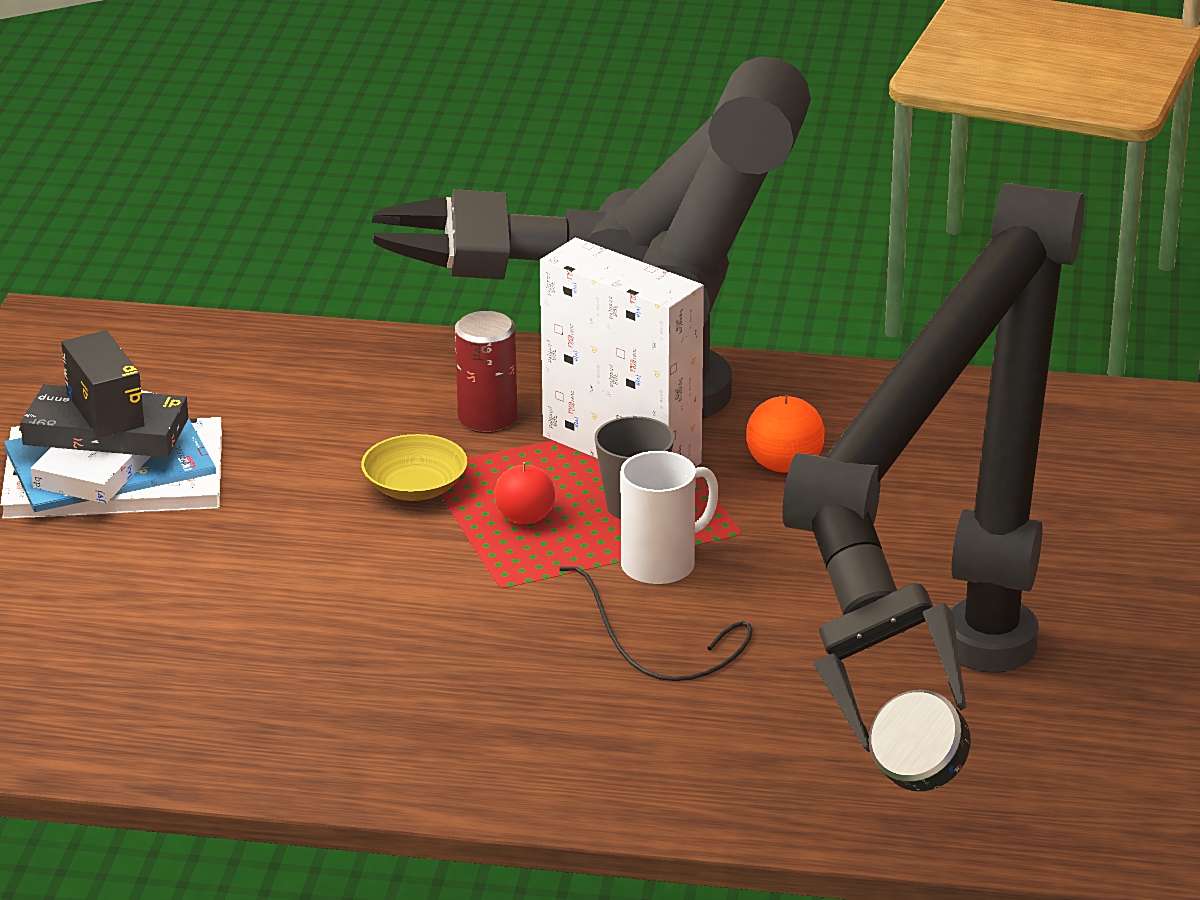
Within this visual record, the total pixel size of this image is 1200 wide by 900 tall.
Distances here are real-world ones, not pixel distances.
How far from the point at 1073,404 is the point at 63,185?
278.8 cm

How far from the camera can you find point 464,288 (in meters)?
5.658

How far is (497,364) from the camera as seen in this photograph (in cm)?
358.5

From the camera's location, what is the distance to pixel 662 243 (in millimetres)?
3591

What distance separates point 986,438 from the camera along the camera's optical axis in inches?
125.52

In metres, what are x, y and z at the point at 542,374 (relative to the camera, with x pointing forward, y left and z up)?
(3.582, 0.062, 0.082)

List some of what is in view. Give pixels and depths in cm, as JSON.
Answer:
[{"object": "box", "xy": [619, 347], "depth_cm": 348.9}]

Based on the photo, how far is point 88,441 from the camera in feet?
11.490

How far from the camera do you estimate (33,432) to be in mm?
3508

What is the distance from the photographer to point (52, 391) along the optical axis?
3556mm

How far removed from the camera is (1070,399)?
12.092 ft

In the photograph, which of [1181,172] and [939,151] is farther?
[939,151]

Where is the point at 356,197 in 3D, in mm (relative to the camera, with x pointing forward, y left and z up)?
(5940, 439, 455)

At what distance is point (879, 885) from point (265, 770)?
0.594 metres

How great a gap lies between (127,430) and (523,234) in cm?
50.7

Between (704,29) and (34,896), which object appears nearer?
(34,896)

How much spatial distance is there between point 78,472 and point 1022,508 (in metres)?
0.999

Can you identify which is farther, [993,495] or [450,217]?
[450,217]
